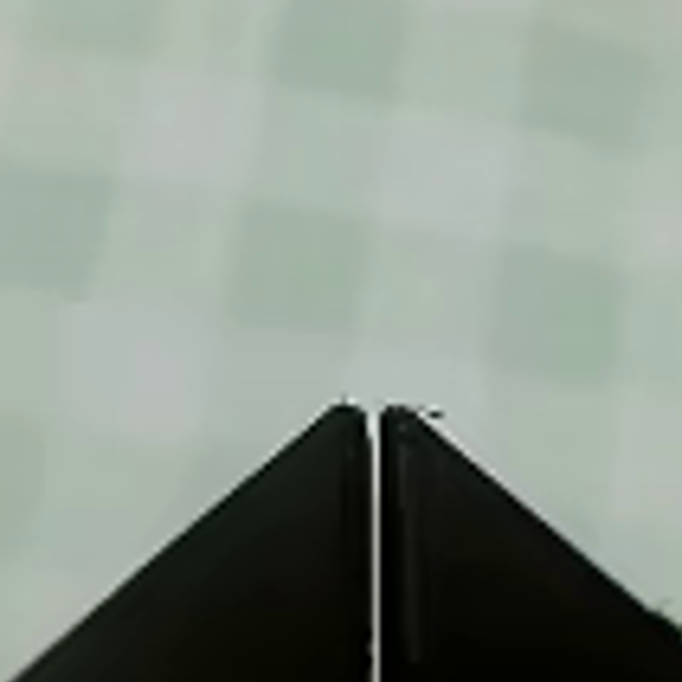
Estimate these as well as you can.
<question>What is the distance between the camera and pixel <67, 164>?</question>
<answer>In this image, the depth of pixel <67, 164> is roughly 468 millimetres.</answer>
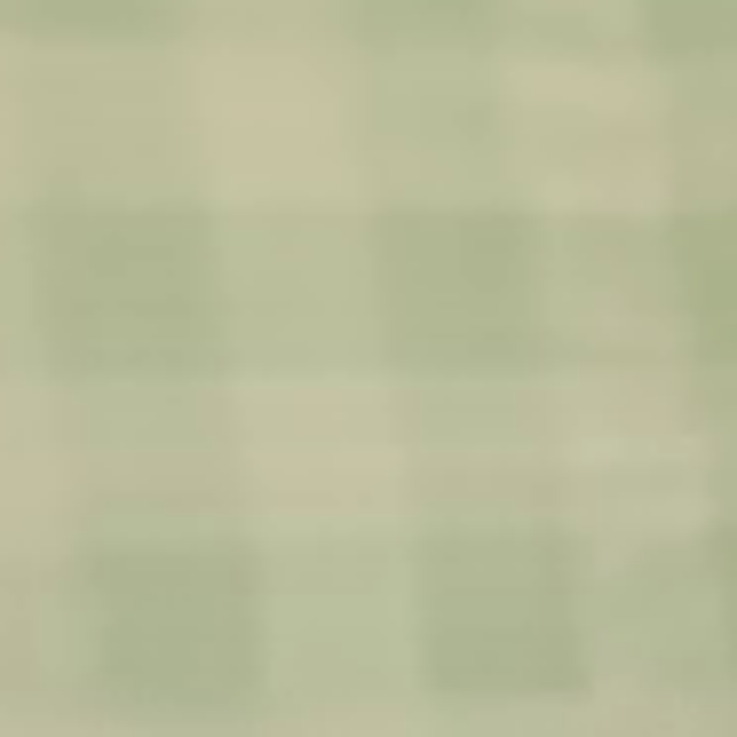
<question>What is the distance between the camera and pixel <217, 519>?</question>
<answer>In this image, the depth of pixel <217, 519> is roughly 436 millimetres.</answer>
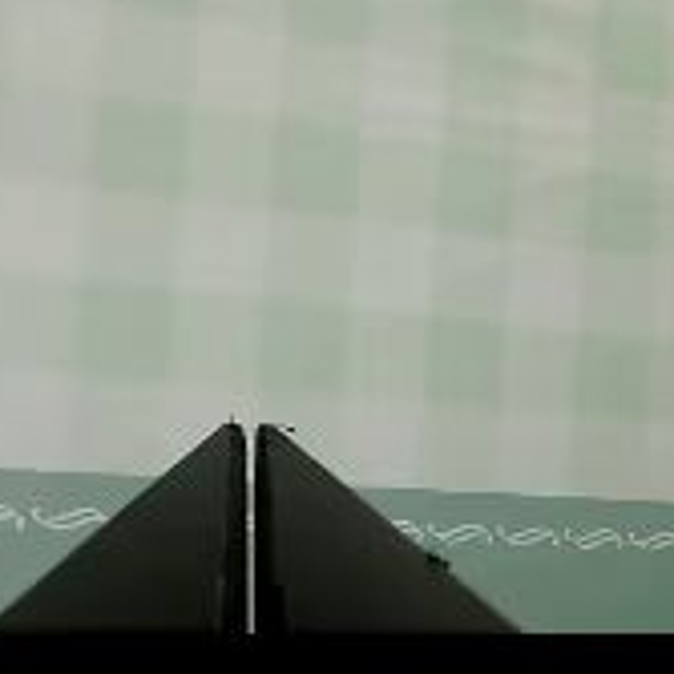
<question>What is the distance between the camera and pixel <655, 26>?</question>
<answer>In this image, the depth of pixel <655, 26> is roughly 491 millimetres.</answer>
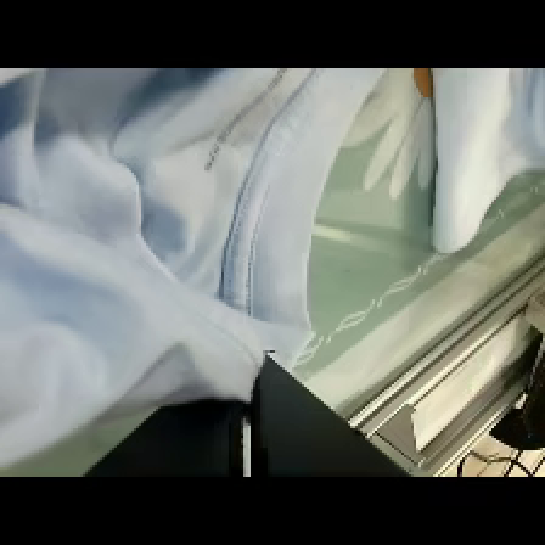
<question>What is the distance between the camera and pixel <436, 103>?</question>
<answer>In this image, the depth of pixel <436, 103> is roughly 243 millimetres.</answer>
